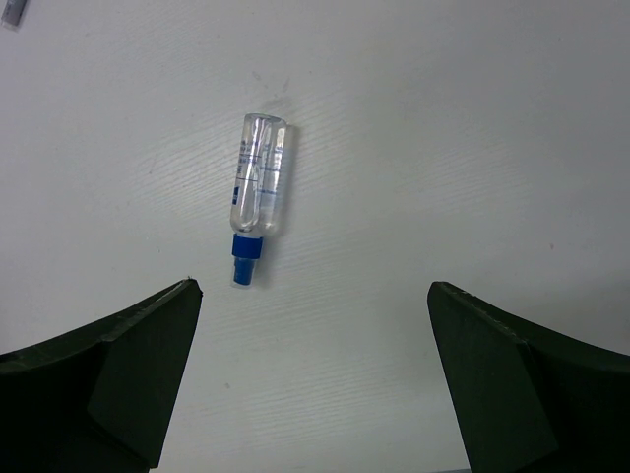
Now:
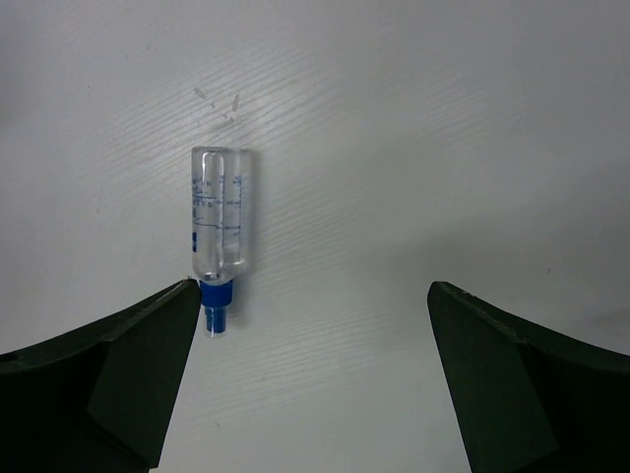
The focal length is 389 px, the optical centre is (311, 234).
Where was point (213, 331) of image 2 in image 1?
[239, 282]
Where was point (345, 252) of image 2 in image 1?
[366, 221]
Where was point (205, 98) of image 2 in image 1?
[260, 80]
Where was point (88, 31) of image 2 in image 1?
[170, 21]
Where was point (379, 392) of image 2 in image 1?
[386, 359]
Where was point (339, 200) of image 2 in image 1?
[365, 173]
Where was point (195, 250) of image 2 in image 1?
[235, 203]
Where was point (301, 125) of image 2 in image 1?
[340, 107]
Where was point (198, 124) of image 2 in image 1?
[251, 101]
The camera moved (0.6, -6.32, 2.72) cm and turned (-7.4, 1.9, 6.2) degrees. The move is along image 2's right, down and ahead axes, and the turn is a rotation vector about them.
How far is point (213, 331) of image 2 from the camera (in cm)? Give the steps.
In image 1: (239, 282)
Lens distortion: small
Corrected for the turn = (239, 282) rotated by (7.4, -1.9, -6.2) degrees = (229, 240)
Disparity in y = 240 − 331 = -91 px
Pixels from centre = 240 − 234 = 6 px
Depth = (focal length × move down − pixels from centre × move ahead) ÷ disparity = (389 × (-6.32) − 6 × 2.72) ÷ (-91) = (-2458.48 − 16.32) ÷ (-91) = -2474.8 ÷ (-91) = 27.2 cm
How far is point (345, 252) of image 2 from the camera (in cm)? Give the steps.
In image 1: (366, 221)
Lens distortion: small
Corrected for the turn = (366, 221) rotated by (7.4, -1.9, -6.2) degrees = (349, 165)
Disparity in y = 165 − 252 = -87 px
Pixels from centre = 165 − 234 = -69 px
Depth = (focal length × move down − pixels from centre × move ahead) ÷ disparity = (389 × (-6.32) − (-69) × 2.72) ÷ (-87) = (-2458.48 − (-187.68)) ÷ (-87) = -2270.8 ÷ (-87) = 26.1 cm
